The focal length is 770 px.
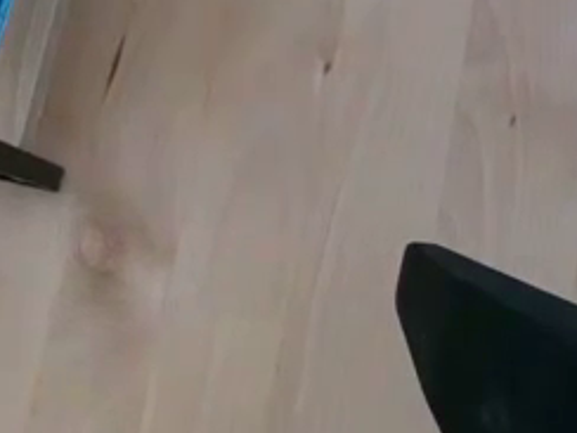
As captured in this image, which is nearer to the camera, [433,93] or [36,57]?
[36,57]

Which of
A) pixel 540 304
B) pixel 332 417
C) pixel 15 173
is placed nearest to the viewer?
pixel 540 304

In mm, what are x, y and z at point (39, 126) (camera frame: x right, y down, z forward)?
(-109, -39, 320)

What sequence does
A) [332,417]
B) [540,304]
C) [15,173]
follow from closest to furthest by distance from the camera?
[540,304] → [15,173] → [332,417]

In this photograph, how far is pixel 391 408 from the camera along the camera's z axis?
29.8cm

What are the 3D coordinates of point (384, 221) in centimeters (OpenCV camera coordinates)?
(3.4, 0.1, 30.5)

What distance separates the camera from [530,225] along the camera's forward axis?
11.88 inches

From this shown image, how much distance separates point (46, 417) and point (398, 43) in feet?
0.676

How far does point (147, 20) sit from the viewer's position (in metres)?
0.321

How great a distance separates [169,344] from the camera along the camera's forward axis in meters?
0.306

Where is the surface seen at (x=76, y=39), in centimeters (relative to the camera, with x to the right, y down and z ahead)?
(-9.3, -7.8, 32.3)

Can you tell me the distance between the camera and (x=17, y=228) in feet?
1.037

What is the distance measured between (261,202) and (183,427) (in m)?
0.093

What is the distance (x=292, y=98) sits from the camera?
313mm

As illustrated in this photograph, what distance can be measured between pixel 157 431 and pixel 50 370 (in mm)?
50

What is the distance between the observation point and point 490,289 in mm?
96

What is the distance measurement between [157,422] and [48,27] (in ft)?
0.524

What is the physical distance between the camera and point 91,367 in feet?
1.010

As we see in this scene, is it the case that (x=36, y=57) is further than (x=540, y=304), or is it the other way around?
(x=36, y=57)

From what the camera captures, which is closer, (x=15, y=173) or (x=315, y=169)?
(x=15, y=173)

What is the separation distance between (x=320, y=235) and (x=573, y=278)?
87 millimetres

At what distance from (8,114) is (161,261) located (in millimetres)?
86

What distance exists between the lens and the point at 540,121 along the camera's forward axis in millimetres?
305
